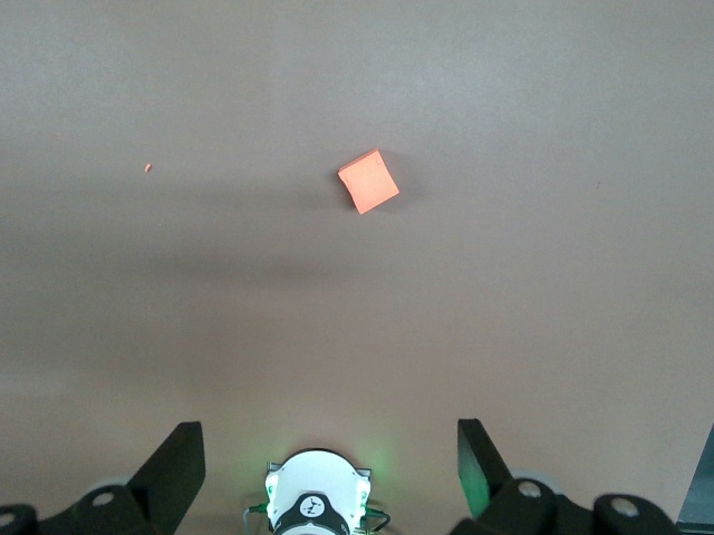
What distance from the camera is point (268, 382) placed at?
723mm

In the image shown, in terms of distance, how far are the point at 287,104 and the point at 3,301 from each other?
0.558 m

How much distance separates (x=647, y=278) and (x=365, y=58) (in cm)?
52.9

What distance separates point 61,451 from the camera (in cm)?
77.9

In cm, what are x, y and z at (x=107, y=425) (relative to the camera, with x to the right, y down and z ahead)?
(-44.7, 27.7, 75.8)

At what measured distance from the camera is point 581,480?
776mm

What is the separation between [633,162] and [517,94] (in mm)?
194

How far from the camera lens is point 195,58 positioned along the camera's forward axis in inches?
22.51

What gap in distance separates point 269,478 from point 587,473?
572 millimetres

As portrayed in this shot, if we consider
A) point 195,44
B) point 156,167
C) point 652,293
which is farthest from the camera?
point 652,293

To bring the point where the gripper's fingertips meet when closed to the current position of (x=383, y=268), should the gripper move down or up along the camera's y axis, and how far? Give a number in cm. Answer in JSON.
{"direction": "up", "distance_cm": 6.2}

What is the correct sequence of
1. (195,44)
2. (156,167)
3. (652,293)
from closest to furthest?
(195,44) < (156,167) < (652,293)

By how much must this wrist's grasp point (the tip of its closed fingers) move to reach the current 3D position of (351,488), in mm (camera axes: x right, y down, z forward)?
(-3, 317, 573)

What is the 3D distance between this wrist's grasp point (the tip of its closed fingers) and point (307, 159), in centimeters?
50.1

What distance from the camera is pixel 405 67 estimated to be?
57.1 cm

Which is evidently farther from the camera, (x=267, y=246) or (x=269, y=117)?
(x=267, y=246)

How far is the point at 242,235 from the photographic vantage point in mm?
647

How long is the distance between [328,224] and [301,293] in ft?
0.387

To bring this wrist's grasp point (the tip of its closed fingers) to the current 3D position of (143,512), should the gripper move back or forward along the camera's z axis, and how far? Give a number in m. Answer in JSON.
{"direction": "back", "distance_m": 0.053}

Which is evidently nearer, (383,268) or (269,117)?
(269,117)

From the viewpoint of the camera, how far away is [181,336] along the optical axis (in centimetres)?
70.0

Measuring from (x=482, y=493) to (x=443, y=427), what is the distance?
0.672 metres

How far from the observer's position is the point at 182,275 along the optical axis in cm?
66.9

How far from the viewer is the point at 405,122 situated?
59.4 centimetres

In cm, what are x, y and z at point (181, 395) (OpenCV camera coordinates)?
(-30.5, 21.6, 73.5)

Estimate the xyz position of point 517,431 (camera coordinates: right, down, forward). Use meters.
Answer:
(0.273, 0.283, 0.745)

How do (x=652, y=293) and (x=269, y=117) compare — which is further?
(x=652, y=293)
